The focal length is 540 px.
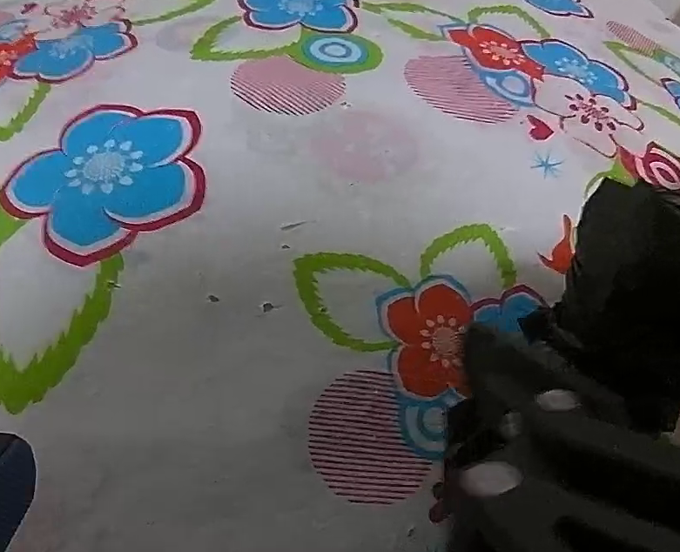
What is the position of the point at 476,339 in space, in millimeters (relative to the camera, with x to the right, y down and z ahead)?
(32, 14, 122)

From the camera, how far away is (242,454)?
12.9 centimetres

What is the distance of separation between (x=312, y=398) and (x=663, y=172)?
8.29 inches

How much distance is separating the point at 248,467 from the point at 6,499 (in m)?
0.06

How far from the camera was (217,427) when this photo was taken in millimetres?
132

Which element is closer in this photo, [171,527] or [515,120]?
[171,527]

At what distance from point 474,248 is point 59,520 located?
0.501 ft

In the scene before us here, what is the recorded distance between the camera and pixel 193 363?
14.4cm

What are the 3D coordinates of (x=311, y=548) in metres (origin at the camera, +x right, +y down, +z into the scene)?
(-0.005, 0.064, 0.116)

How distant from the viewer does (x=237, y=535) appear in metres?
0.12

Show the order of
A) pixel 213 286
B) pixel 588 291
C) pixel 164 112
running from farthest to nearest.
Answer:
pixel 164 112 → pixel 213 286 → pixel 588 291

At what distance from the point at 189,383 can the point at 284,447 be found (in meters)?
0.03

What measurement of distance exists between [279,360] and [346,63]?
0.17 meters

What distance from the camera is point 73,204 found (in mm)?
178

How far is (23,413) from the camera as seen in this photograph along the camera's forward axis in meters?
0.13

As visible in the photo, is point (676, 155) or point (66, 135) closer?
point (66, 135)

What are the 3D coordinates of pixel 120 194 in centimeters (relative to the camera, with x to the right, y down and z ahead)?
(-7.9, -3.0, 18.3)

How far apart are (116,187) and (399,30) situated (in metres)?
0.19

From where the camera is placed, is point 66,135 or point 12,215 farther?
point 66,135

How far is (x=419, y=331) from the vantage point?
158 mm

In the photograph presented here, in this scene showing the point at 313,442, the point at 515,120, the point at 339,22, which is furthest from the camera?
the point at 339,22

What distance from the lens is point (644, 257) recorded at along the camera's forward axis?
0.10 m

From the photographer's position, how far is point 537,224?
0.19 m
